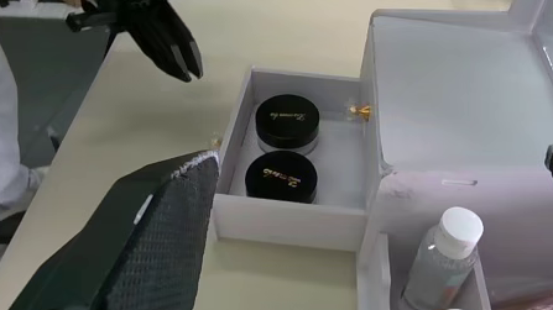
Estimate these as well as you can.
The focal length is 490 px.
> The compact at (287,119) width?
My estimate is 5.1 centimetres.
